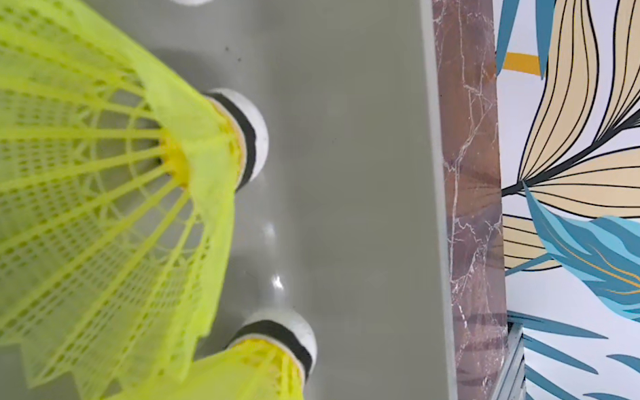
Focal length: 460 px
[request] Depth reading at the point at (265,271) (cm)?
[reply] 16.0
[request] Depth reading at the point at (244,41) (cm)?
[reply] 15.1
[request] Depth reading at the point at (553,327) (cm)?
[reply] 53.3
